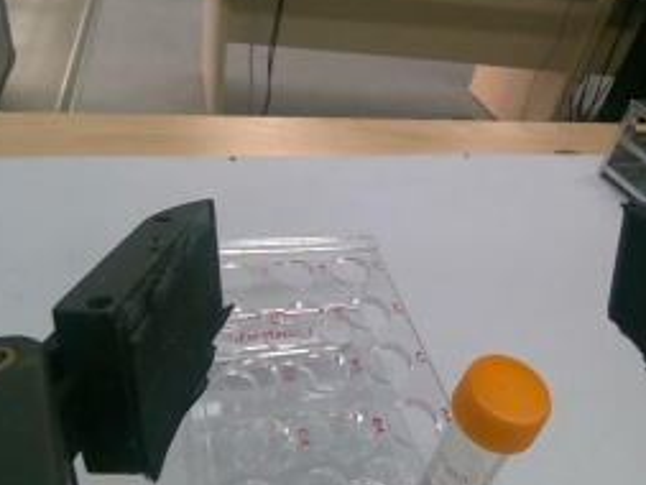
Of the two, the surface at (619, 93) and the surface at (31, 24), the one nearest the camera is the surface at (619, 93).
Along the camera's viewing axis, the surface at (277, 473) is 0.159 meters out.
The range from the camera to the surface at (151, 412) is 0.072 meters.
